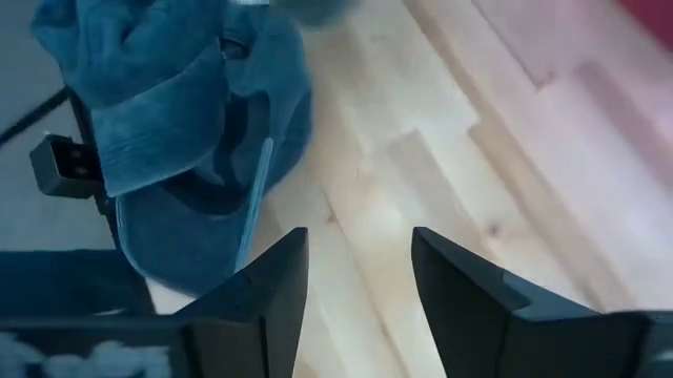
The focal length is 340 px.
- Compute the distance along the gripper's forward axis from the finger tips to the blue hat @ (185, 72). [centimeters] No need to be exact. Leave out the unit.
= 20
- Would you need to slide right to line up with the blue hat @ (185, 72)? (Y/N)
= N
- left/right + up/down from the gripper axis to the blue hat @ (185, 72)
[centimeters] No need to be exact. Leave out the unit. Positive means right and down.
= [-14, -5]
